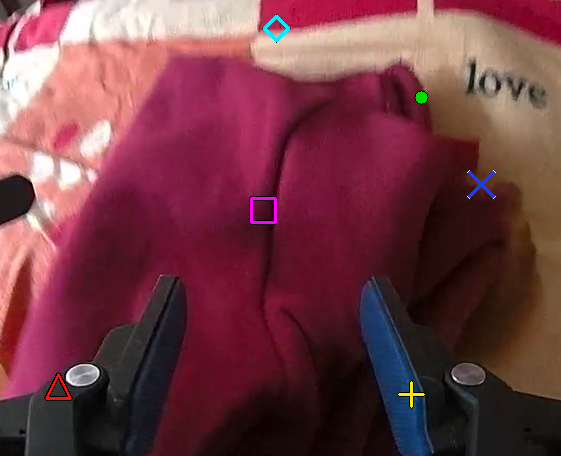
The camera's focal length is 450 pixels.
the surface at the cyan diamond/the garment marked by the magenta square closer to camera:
the garment marked by the magenta square
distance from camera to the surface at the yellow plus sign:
3 inches
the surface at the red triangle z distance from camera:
3 inches
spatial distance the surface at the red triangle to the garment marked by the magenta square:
5 inches
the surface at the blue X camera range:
9 inches
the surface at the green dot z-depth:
9 inches
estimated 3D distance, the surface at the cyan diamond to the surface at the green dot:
6 inches
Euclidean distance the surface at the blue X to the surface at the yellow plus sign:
7 inches
